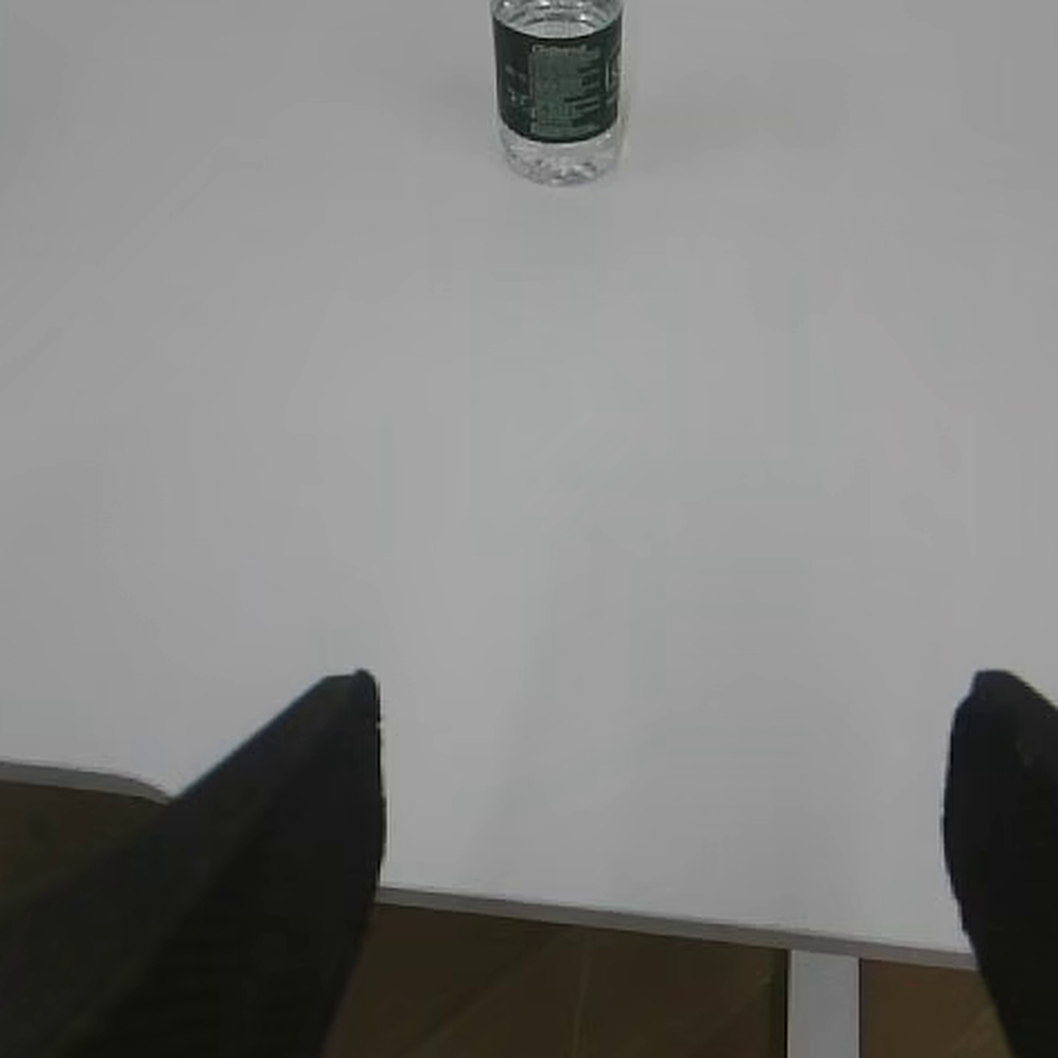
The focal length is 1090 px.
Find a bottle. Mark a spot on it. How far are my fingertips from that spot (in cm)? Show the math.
Where the fingertips would meet: at (661, 711), depth ≈ 12.1 cm
Bottle: at (558, 86), depth ≈ 49.9 cm
Forward = object depth − fingertip depth = 49.9 − 12.1 = 37.8 cm
Right of the fingertips ≈ -5.0 cm
Down from the fingertips ≈ -20.4 cm
Distance = √(forward² + right² + down²) = √(37.8² + (-5.0)² + (-20.4)²) = 43.2 cm
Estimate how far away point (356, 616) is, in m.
0.383
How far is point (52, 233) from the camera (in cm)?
49.3
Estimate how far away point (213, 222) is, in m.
0.505
